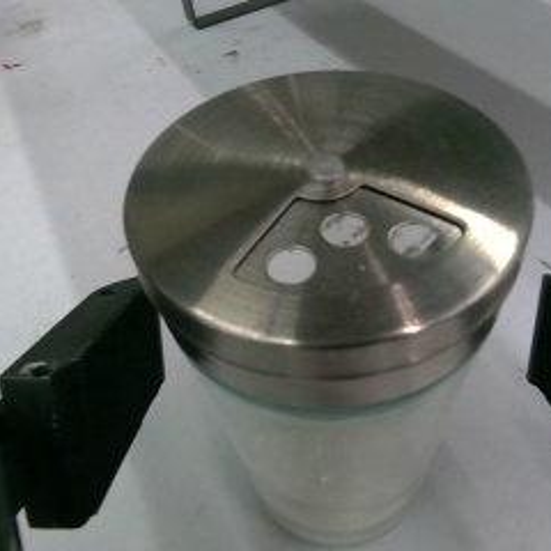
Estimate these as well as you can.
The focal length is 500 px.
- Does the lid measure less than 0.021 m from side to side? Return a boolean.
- false
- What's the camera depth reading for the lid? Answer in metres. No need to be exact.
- 0.06 m
